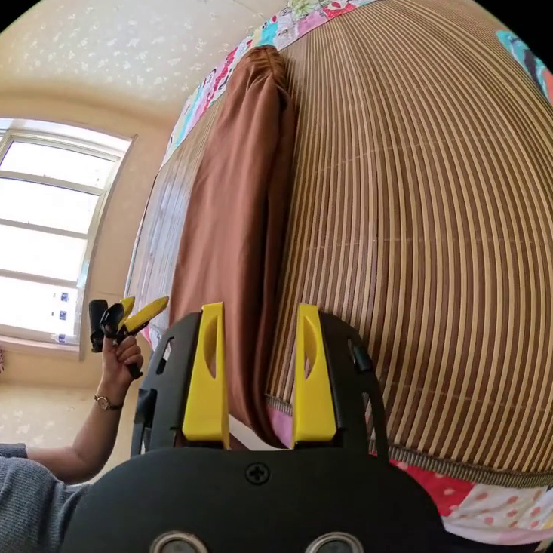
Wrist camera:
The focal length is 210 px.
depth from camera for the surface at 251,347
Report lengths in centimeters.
Approx. 17.9 cm.

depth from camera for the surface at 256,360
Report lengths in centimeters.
Approx. 17.6 cm.

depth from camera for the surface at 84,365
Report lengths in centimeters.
Approx. 100.9 cm.

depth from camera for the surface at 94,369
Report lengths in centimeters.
Approx. 105.8 cm.

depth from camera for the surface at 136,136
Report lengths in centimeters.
Approx. 120.8 cm.

